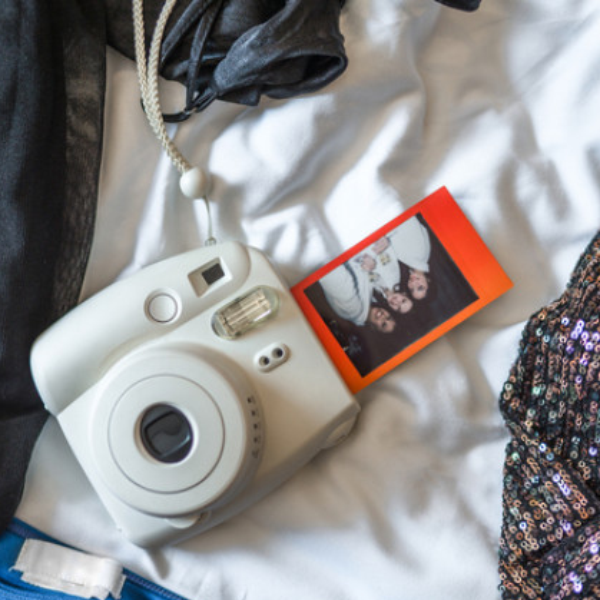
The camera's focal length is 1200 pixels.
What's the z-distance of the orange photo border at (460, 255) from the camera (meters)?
0.510m

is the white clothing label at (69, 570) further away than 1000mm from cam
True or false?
false

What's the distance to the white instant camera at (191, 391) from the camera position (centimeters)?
47.8cm

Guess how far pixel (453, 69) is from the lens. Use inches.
21.0in

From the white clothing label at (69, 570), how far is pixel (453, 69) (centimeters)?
27.7cm

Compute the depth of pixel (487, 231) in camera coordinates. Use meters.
0.520m

